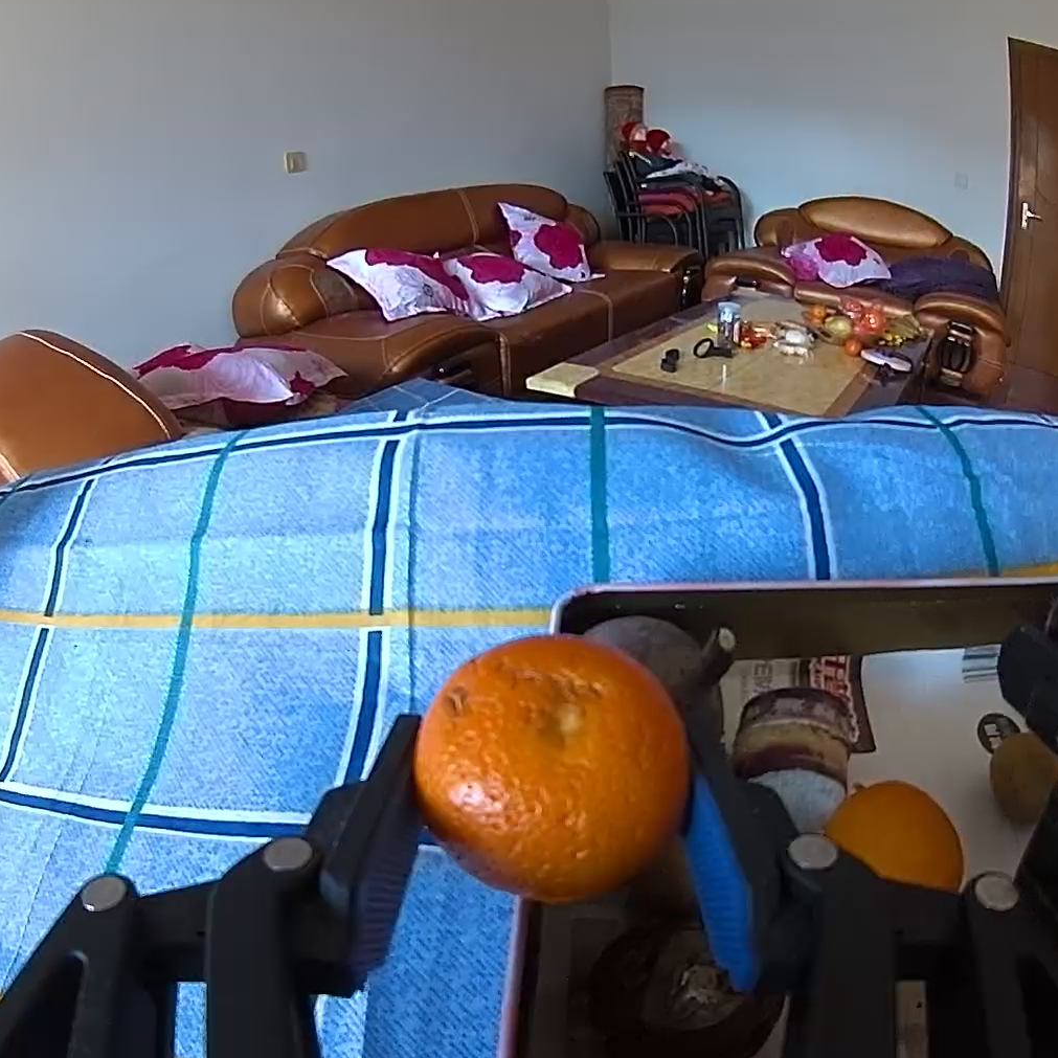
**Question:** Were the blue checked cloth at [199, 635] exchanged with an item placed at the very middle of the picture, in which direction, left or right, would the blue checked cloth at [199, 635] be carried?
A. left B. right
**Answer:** B. right

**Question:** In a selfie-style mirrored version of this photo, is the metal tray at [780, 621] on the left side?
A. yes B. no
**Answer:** A. yes

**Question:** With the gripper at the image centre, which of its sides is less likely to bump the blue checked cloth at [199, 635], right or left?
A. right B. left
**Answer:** A. right

